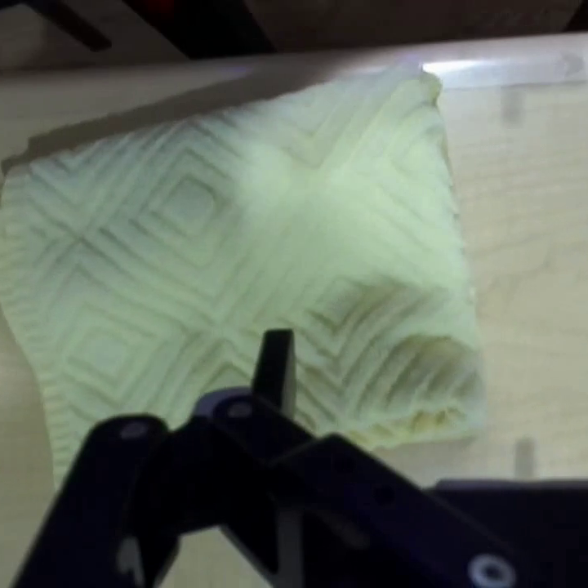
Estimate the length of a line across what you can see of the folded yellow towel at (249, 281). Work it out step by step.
True size ≈ 21.2 cm
Edges: (7, 320), (464, 247)
Apparent size = √((464 − 7)² + (320 − 247)²) = 463 px
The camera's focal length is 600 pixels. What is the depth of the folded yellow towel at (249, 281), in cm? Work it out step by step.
Distance from the camera = focal length × true size / apparent size = 600 × 21.2 / 463 = 27.5 cm
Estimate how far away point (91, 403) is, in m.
0.274
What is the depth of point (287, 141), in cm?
25.7
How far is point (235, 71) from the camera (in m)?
0.293
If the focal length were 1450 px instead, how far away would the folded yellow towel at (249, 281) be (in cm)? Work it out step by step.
Distance from the camera = focal length × true size / apparent size = 1450 × 21.2 / 463 = 66.4 cm
